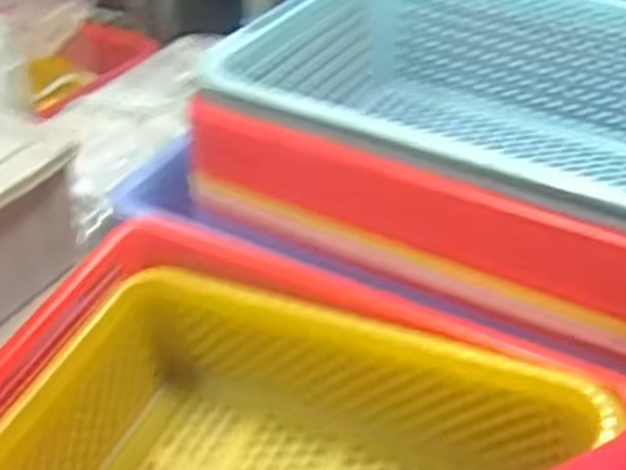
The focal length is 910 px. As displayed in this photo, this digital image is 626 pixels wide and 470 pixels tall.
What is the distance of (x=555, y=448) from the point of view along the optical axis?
0.555m

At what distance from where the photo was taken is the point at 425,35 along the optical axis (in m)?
0.852

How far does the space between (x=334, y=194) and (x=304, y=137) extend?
44mm

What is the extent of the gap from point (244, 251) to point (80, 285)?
0.396 ft

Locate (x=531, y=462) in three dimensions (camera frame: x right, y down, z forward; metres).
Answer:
(0.133, 0.139, 0.568)

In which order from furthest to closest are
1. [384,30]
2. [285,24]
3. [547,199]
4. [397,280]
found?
1. [384,30]
2. [285,24]
3. [397,280]
4. [547,199]

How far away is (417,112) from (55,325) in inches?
15.94

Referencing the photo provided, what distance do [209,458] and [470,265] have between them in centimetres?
22.5

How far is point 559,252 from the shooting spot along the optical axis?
0.549 meters

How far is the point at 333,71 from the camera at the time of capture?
2.675 ft

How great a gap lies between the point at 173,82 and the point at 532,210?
489mm

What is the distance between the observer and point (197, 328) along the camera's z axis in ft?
2.184

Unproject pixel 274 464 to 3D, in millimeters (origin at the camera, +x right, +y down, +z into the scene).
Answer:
(-27, 155, 619)

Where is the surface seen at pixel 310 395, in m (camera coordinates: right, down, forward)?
(-0.003, 0.113, 0.643)

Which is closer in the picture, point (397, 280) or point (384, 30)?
point (397, 280)

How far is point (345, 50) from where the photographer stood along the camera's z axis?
820mm

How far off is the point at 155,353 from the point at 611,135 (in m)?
0.426

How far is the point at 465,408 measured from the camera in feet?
1.892

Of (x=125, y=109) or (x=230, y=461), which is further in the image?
(x=125, y=109)

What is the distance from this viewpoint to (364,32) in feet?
2.725

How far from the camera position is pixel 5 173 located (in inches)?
24.35

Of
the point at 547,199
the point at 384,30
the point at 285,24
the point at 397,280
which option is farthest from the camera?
the point at 384,30

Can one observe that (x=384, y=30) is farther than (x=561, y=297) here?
Yes
